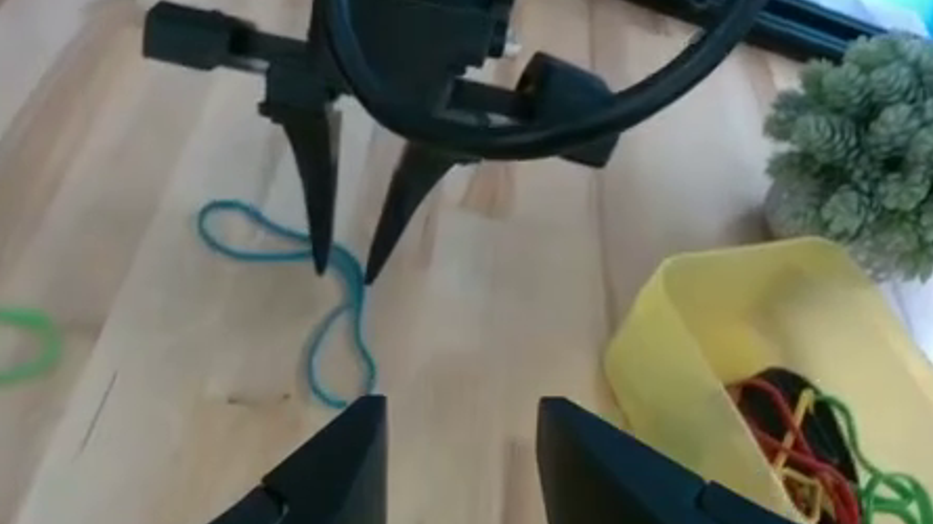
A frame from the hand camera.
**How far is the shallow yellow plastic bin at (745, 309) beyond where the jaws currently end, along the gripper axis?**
25.2 cm or so.

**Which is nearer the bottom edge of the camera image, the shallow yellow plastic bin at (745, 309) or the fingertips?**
The fingertips are nearer the bottom of the camera image than the shallow yellow plastic bin at (745, 309).

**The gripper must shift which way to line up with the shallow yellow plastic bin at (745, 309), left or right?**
Right, I think.

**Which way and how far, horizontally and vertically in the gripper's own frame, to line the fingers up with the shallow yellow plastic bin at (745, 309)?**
Shift 16.9 cm right and 7.0 cm down.

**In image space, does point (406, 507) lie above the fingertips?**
No.

